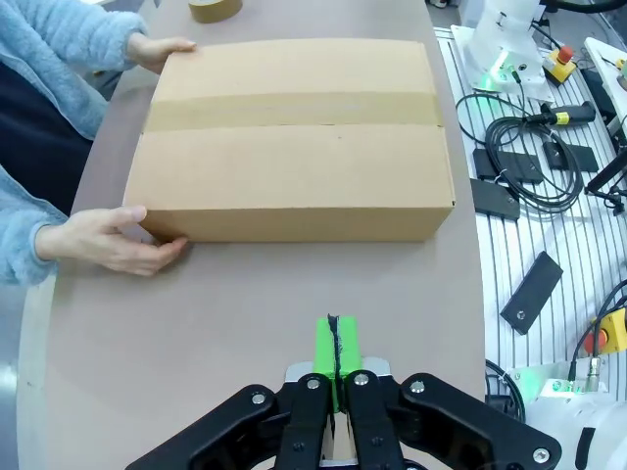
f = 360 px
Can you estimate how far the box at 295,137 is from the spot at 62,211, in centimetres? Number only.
45.6
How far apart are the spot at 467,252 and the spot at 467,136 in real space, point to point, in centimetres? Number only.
34.4
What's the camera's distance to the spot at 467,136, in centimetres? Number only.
65.6
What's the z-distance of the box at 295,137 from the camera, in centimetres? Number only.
37.2
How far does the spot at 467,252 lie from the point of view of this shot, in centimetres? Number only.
42.4
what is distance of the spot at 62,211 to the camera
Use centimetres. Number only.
52.2
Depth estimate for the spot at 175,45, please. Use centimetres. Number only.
42.6
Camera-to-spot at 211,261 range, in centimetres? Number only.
43.5
